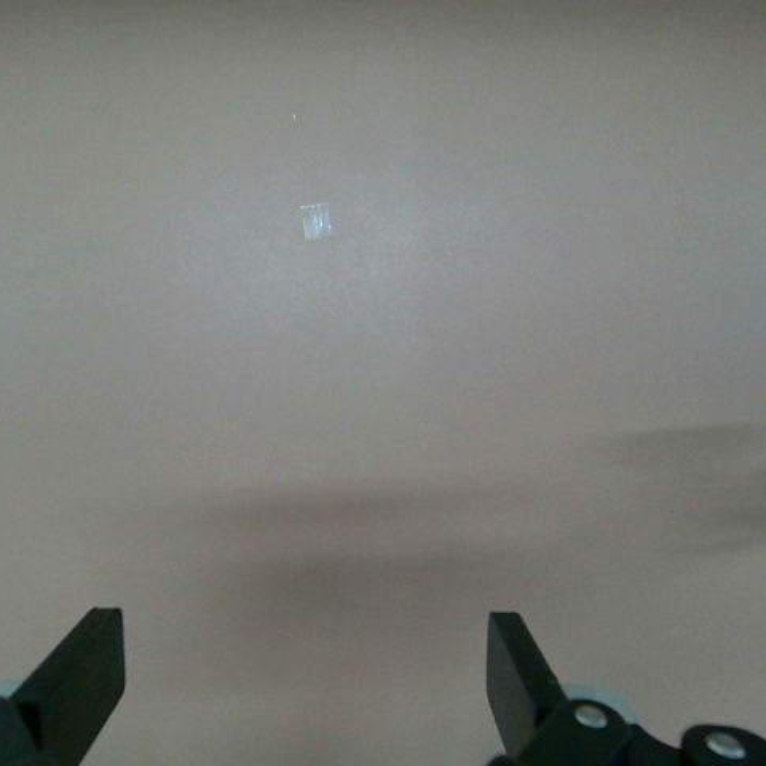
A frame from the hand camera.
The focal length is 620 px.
how far do I still have to push forward to be even with the small pale scrap at (x=315, y=214) Answer: About 392 millimetres.
Which vertical way does the arm shift, in its camera's picture, to aim straight at the small pale scrap at (x=315, y=214)? Answer: Up.
